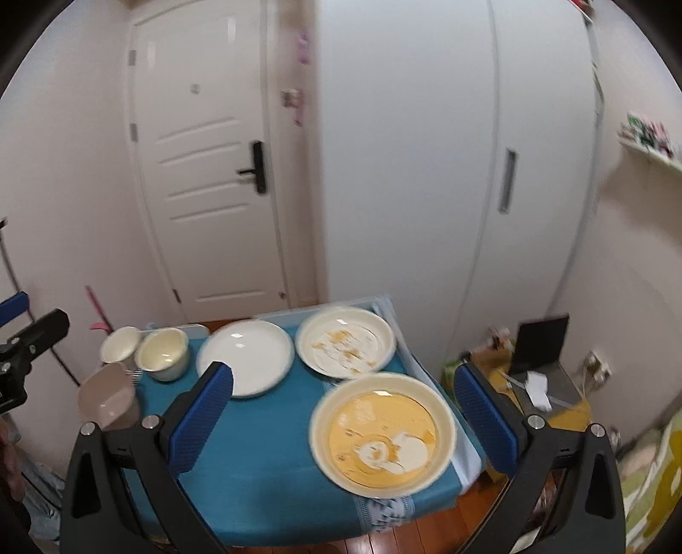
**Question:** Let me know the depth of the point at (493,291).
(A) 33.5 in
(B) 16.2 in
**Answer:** A

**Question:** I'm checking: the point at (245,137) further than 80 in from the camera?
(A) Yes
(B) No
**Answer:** B

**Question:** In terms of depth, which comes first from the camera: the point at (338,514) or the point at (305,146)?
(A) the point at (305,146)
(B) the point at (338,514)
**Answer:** B

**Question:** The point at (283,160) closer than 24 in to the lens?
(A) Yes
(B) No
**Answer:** B

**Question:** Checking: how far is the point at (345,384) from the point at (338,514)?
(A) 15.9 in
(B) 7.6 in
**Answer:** B

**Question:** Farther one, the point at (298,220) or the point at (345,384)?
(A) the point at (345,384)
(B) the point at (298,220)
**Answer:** B

